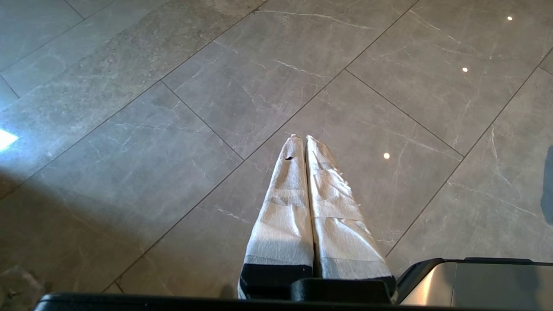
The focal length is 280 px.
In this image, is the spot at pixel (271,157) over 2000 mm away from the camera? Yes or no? No.
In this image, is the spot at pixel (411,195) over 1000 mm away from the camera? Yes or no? No.
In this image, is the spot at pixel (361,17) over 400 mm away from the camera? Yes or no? Yes.
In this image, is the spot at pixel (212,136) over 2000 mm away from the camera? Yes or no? No.
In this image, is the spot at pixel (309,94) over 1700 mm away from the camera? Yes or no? No.
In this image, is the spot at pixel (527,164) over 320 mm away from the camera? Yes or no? Yes.
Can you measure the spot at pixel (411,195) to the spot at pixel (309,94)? 383 mm.
